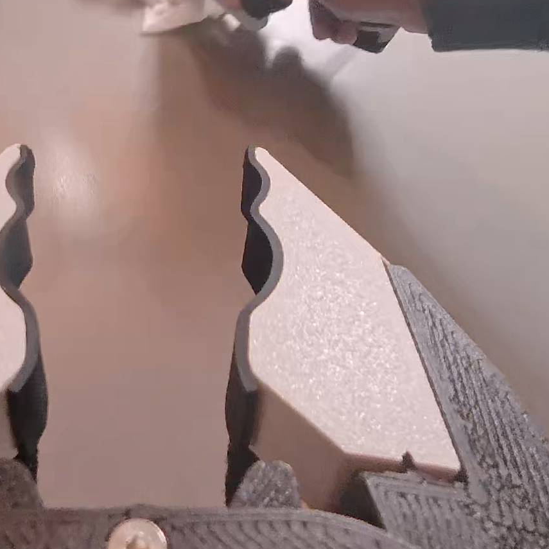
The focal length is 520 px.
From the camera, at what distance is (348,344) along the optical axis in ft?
0.277

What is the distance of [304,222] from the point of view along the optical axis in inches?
4.23

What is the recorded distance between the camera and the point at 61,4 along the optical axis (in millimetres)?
335

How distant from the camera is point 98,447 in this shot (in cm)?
26.9

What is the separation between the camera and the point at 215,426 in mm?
294

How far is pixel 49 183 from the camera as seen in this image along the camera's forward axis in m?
0.296

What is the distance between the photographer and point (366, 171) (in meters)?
0.380

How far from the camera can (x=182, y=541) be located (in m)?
0.055
